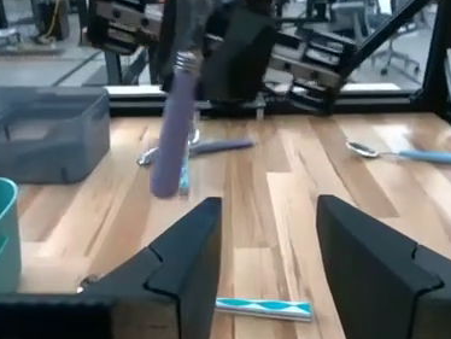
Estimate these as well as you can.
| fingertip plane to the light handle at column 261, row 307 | 5 inches. |
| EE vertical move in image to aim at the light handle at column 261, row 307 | Down. |
